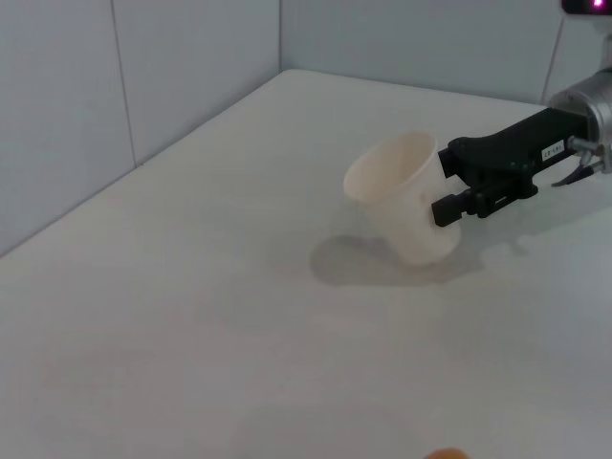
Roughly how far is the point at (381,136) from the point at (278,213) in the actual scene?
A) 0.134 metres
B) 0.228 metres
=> B)
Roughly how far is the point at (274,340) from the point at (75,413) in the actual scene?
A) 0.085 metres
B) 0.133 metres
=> B)
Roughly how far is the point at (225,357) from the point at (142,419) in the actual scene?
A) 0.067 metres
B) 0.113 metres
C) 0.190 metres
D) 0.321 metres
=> A)
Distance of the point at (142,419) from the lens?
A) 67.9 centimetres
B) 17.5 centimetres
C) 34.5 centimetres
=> C)
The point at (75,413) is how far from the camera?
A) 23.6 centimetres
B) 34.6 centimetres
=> B)
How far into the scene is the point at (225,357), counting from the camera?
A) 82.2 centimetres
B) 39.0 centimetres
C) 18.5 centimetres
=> B)
